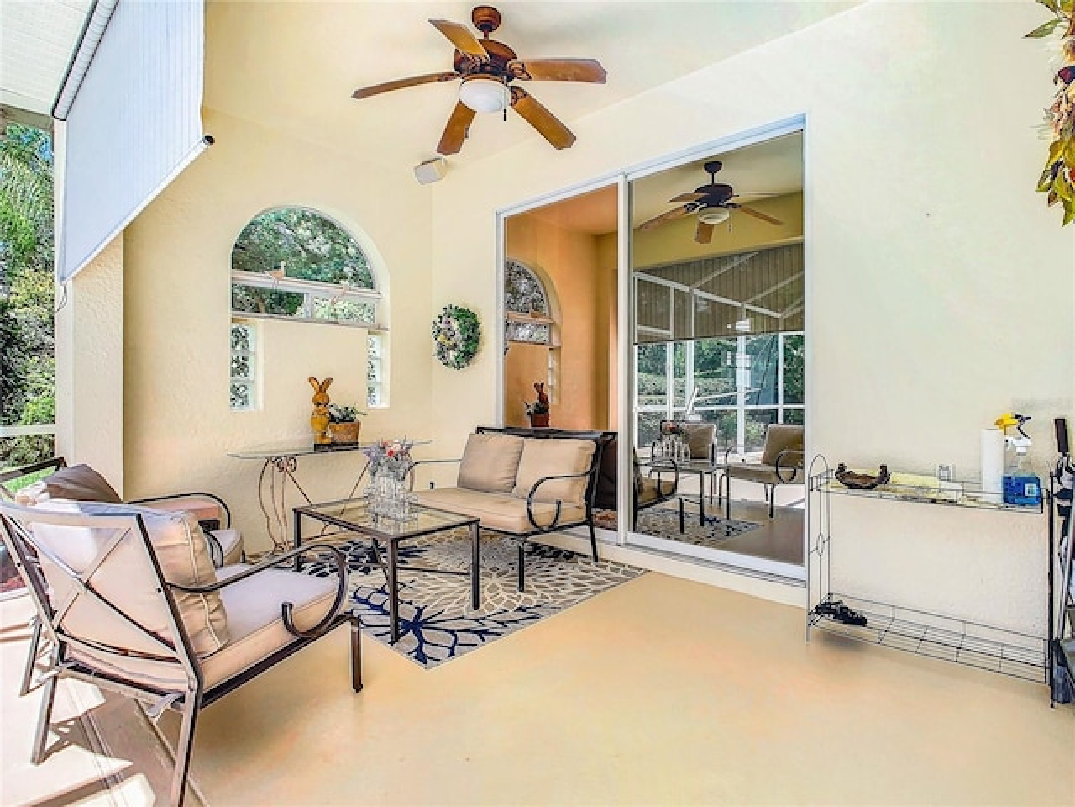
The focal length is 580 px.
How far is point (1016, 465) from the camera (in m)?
2.457
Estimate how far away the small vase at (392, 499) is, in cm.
347.1
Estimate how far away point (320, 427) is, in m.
4.602
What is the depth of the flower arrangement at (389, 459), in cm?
347.3
